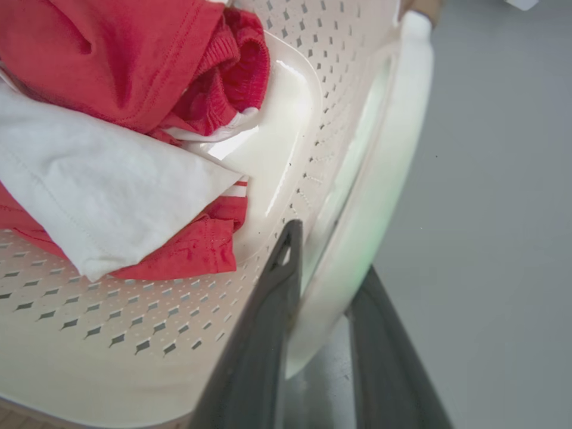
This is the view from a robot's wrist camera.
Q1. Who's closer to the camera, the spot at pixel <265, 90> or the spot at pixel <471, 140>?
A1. The closer one is the spot at pixel <265, 90>.

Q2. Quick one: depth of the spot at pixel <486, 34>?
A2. It's about 33.1 centimetres away.

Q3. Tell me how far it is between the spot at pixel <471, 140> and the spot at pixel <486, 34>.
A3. Approximately 13.3 centimetres.

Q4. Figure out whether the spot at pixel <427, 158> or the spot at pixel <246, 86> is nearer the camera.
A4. The spot at pixel <246, 86> is closer.

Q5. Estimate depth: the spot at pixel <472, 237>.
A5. Roughly 34.4 centimetres.

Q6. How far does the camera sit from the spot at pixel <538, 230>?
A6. Roughly 33.5 centimetres.

